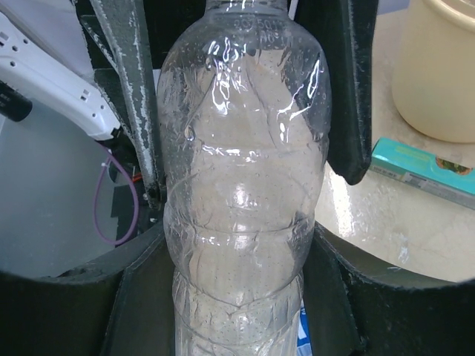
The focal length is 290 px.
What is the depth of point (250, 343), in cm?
9.8
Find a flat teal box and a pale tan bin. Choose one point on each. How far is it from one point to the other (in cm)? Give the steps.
Flat teal box: at (422, 172), depth ≈ 42.4 cm
Pale tan bin: at (441, 74), depth ≈ 35.9 cm
Gap across the image ≈ 12.1 cm
Depth gap = 42.4 - 35.9 = 6.5 cm
Straight-line distance = √(gap across the image² + depth gap²) = √(12.1² + 6.5²) = 13.7 cm
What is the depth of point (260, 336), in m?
0.098
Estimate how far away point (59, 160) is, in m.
0.675
